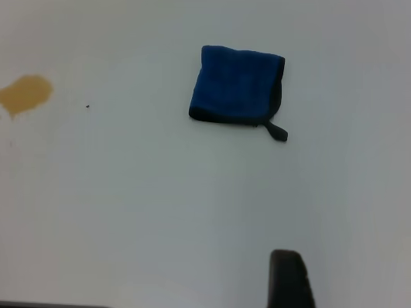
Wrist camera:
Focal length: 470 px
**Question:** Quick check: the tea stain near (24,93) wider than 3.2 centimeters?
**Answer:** Yes

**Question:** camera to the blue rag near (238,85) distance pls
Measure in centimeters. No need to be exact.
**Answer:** 59 centimeters

